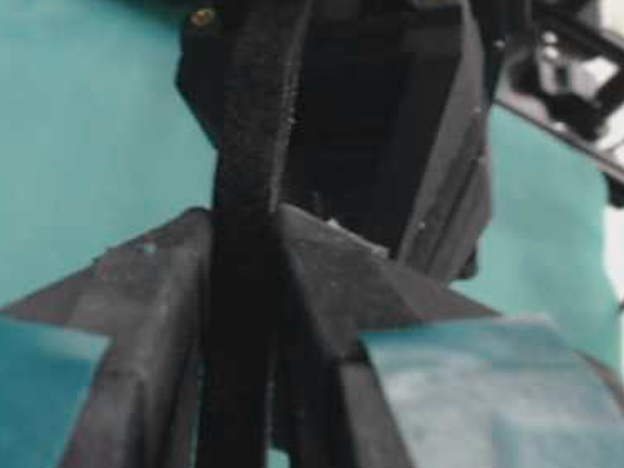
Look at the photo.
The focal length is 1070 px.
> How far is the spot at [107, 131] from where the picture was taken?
19.8 inches
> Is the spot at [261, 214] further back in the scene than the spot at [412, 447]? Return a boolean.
true
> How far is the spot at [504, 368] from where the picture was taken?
3.3 inches
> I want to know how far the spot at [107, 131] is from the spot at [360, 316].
16.5 inches
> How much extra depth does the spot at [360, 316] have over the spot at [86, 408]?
0.9 inches
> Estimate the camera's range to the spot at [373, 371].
3.3 inches
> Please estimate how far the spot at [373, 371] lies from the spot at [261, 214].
2.7 inches
